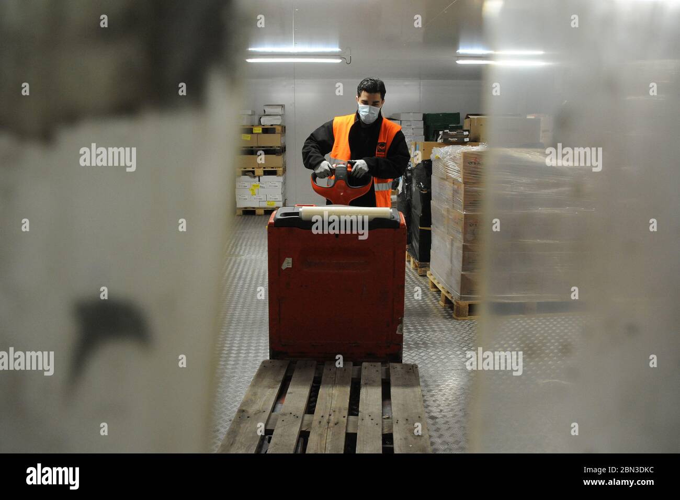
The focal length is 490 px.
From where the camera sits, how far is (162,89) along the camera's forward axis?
35.5 inches

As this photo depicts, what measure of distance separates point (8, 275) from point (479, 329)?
1.67 metres

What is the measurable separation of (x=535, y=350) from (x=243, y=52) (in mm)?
1480

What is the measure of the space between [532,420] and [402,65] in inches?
327

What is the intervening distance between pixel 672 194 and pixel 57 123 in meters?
1.56

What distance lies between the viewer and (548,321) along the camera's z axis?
1.75 m

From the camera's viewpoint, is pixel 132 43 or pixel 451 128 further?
pixel 451 128

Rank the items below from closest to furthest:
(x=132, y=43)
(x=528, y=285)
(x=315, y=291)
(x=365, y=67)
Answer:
(x=132, y=43), (x=528, y=285), (x=315, y=291), (x=365, y=67)

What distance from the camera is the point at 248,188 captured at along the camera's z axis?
9.32 meters

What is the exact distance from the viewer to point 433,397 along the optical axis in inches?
107

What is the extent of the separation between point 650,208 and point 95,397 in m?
1.51

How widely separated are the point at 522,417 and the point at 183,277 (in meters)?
1.41

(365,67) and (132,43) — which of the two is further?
(365,67)

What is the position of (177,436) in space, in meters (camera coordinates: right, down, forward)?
(-0.35, 0.40, 1.05)

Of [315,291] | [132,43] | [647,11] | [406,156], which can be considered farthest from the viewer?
[406,156]

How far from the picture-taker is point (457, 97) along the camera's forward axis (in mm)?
11195

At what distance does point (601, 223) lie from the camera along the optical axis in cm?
146

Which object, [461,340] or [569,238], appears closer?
[569,238]

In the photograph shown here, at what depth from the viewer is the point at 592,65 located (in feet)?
4.64

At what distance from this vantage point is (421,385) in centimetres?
289

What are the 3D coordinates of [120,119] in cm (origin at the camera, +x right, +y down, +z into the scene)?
(-40, -24, 88)

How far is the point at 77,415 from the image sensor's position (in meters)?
0.98

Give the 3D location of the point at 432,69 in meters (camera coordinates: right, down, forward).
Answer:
(1.80, -3.51, 9.53)
